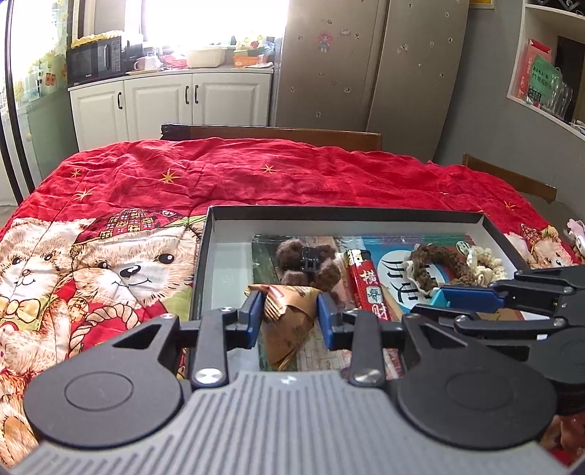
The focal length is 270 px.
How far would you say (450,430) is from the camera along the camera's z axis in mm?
35

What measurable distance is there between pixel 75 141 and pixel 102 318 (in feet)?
6.733

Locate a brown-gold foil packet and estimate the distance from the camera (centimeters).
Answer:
(288, 311), 13.4 centimeters

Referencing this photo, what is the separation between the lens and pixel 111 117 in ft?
4.442

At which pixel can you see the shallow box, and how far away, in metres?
[205,263], 0.190 metres

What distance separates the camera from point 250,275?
0.696 feet

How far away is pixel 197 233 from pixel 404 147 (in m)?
1.340

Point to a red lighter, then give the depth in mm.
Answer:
(365,288), 200 mm

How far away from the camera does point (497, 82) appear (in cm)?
86.6

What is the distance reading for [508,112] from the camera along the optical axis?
85.0cm

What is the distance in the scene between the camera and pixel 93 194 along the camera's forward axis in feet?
0.931

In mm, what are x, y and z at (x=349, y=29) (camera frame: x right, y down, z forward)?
(262, -888, 930)

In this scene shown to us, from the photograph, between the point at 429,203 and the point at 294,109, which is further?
the point at 294,109

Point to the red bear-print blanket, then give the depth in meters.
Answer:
[255, 175], 0.340 meters

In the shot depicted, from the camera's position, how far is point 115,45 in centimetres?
107.0

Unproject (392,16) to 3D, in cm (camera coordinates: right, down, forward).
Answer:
(46.9, -98.3, 88.2)

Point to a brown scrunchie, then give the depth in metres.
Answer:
[434,263], 0.243 metres

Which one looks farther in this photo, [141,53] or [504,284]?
[141,53]

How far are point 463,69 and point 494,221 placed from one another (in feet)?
4.249

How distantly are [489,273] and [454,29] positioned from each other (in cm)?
142.4

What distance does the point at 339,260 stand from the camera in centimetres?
23.5

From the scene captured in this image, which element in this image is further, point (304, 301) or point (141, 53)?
point (141, 53)
